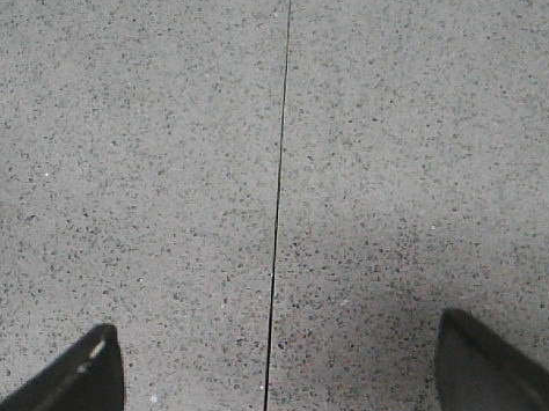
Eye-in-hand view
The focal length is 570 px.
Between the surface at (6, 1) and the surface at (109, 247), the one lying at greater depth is the surface at (6, 1).
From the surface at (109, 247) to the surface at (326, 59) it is 184 mm.
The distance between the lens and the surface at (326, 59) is 378 mm.
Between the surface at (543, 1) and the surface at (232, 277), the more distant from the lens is the surface at (543, 1).
